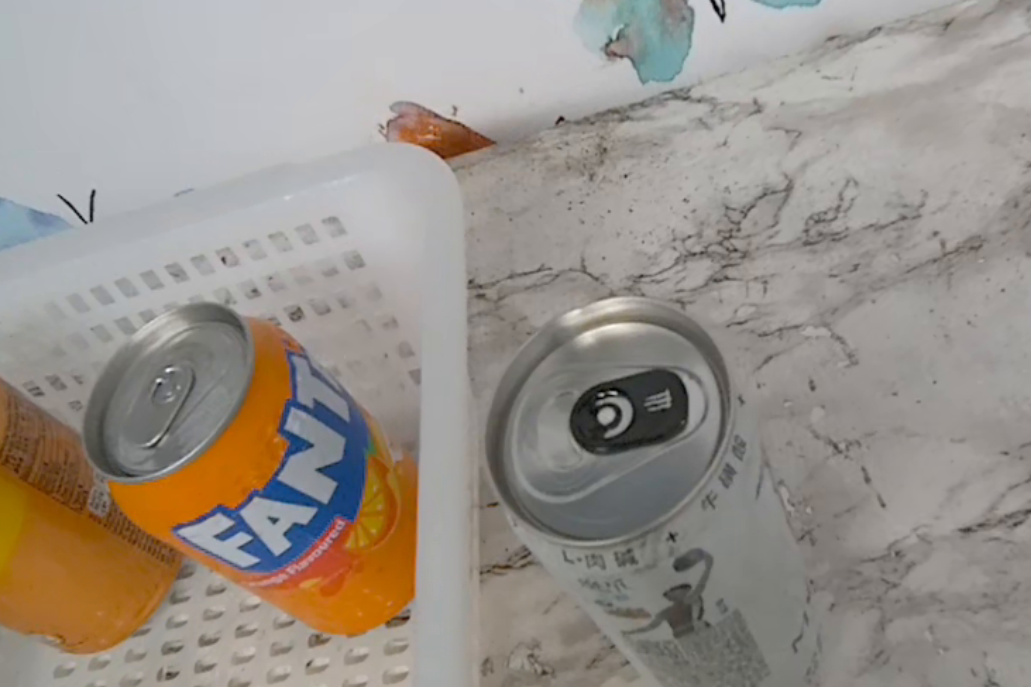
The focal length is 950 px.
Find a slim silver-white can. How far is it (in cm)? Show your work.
Position in the image: (626, 454)
Edges: (550, 572), (767, 467)
Span in pixels = √((767 - 550)² + (572 - 467)²) = 241 px
True span ≈ 4.9 cm
Distance from the camera = focal length × true span / span in pixels = 950 × 4.9 / 241 = 19.3 cm
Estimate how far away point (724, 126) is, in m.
0.431
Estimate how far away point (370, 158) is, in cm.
32.0
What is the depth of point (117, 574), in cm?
34.0
